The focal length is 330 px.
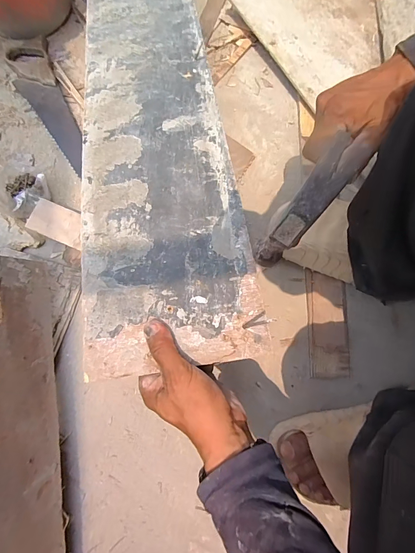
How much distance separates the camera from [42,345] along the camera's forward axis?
49.0 centimetres

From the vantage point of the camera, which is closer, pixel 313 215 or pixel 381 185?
pixel 313 215

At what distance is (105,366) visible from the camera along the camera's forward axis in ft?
1.149

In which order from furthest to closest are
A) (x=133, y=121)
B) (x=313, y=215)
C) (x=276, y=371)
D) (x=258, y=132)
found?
(x=258, y=132), (x=276, y=371), (x=133, y=121), (x=313, y=215)

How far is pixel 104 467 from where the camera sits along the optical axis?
53.2 cm

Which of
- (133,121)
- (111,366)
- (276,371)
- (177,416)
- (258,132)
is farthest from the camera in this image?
(258,132)

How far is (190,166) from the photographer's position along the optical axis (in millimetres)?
427

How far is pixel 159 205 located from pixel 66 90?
427mm

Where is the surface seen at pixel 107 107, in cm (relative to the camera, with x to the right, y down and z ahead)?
(-15.0, -25.5, 47.4)

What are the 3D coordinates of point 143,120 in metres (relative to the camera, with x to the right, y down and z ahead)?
(-0.092, -0.229, 0.462)

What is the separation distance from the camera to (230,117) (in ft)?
2.053

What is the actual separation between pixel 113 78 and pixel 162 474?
0.630 metres

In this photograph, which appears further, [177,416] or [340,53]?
[340,53]

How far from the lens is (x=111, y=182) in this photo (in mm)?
424

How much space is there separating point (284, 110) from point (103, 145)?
1.244ft

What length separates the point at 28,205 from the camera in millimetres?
568

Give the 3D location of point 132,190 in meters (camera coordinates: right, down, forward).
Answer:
(-0.097, -0.113, 0.416)

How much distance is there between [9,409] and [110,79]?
0.496m

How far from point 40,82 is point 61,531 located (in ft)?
2.480

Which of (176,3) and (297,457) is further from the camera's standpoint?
(176,3)

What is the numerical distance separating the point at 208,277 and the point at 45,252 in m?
0.357

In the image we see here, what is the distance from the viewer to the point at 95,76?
1.651 feet

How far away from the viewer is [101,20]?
22.13 inches
